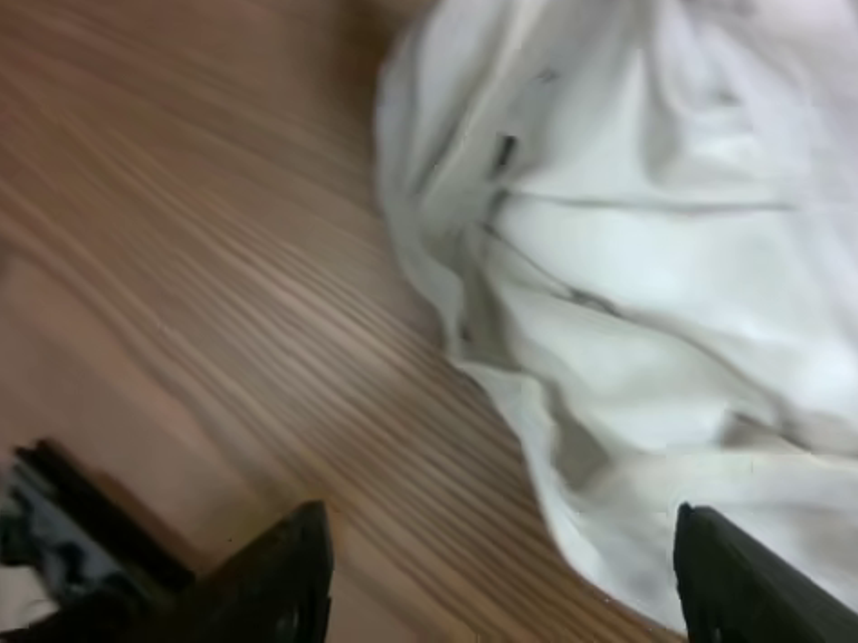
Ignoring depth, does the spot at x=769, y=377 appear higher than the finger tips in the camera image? Yes.
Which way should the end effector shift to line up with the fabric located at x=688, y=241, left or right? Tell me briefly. Going by the photo, right.
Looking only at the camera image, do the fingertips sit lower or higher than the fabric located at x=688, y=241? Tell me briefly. The fingertips are lower in the camera image.
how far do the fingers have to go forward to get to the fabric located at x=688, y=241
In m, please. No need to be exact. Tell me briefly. 0.12 metres.
